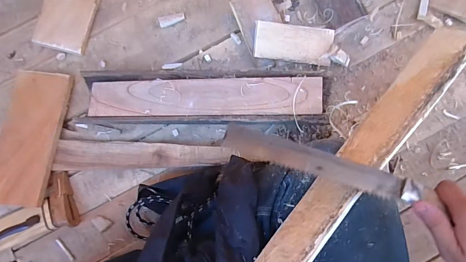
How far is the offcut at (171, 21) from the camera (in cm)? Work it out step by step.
Opposite edges: (158, 23), (185, 17)
Real size ≈ 5.1 cm
Size in the image = sqrt((185 - 158)^2 + (23 - 17)^2) = 28 px
Focal length ≈ 310 px
Distance from the camera = focal length * real size / size in the image = 310 * 5.1 / 28 = 56.5 cm
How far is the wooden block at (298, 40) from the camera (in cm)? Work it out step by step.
Opposite edges: (253, 36), (332, 46)
Real size ≈ 14.1 cm
Size in the image = sqrt((332 - 253)^2 + (46 - 36)^2) = 80 px
Distance from the camera = focal length * real size / size in the image = 310 * 14.1 / 80 = 54.6 cm
